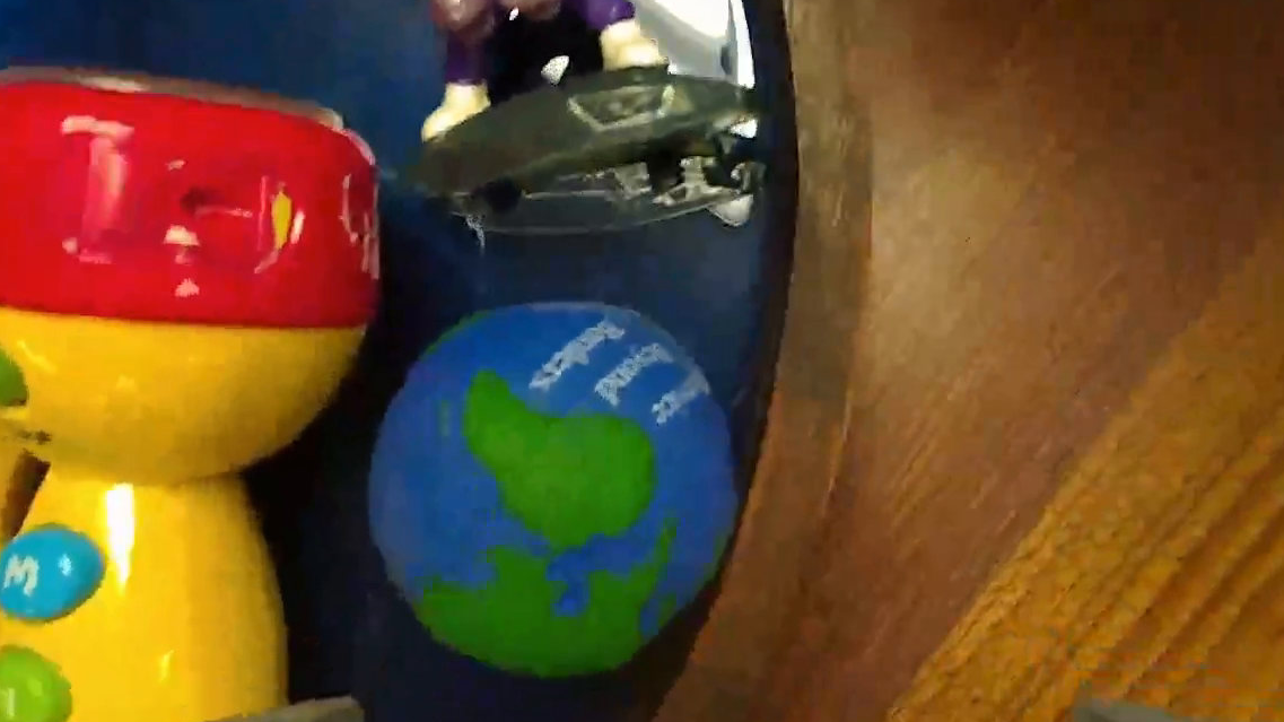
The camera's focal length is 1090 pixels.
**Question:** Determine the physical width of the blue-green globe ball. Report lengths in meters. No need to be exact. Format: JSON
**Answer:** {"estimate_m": 0.06}

